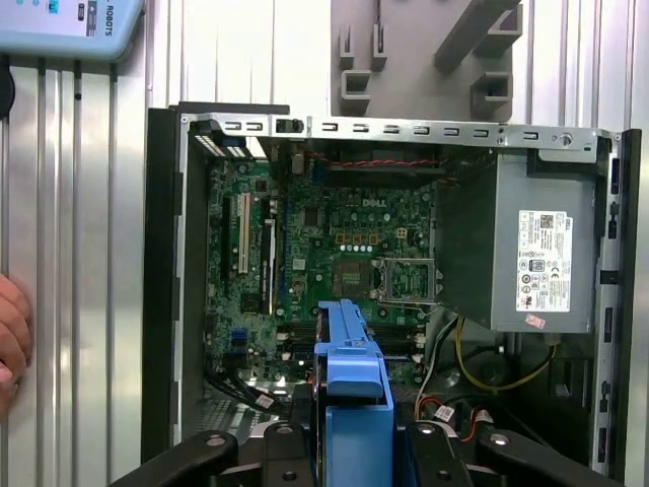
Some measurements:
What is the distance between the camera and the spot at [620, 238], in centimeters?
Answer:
The camera is 30.0 cm from the spot at [620, 238].
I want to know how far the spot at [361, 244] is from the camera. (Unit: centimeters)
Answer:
I'd estimate 44.5 cm.
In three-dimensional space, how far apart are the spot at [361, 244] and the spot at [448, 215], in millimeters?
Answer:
It's about 97 mm.
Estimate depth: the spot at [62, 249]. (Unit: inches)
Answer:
I'd estimate 17.9 in.
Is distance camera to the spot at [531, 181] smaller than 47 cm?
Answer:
yes
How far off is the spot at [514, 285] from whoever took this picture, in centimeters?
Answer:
Somewhere near 30.8 cm.
